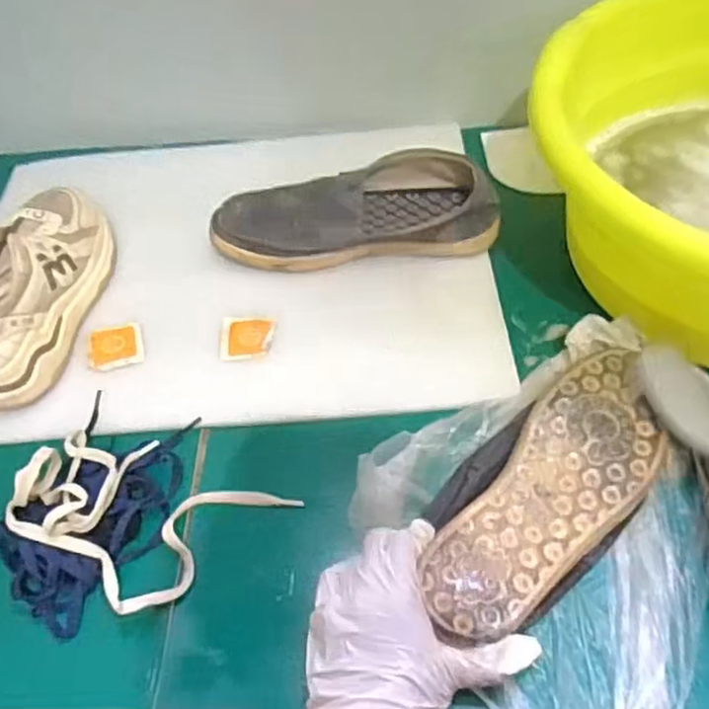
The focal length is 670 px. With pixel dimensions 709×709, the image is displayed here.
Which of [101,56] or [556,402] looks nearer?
[556,402]

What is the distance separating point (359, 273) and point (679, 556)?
357mm

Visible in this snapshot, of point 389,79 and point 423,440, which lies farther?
point 389,79

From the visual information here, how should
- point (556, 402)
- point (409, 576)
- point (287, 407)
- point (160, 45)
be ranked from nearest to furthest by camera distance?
point (409, 576)
point (556, 402)
point (287, 407)
point (160, 45)

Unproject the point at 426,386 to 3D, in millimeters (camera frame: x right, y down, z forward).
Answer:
(61, 27, 573)

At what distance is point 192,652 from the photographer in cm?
45.0

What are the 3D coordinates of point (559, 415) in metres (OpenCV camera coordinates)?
(0.153, 0.045, 0.503)

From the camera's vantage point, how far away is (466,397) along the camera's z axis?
22.03 inches

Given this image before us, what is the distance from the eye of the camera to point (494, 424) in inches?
20.54

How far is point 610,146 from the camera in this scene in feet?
2.12

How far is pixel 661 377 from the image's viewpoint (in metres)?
0.50

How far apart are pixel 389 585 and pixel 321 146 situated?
0.56m

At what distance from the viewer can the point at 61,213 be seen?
63.9 centimetres

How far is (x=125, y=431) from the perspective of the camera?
1.808 feet

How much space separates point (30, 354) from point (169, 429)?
133 millimetres

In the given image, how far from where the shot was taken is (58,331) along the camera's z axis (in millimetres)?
587

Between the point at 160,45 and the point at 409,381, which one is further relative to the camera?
the point at 160,45

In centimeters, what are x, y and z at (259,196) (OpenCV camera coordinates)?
(-9.0, -15.0, 63.6)

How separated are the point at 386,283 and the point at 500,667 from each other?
13.60 inches

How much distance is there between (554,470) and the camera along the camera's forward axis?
1.574 ft

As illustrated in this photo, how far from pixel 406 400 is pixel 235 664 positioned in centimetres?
24.1

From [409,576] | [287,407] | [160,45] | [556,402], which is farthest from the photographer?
[160,45]

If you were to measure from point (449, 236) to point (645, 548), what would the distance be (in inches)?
11.92
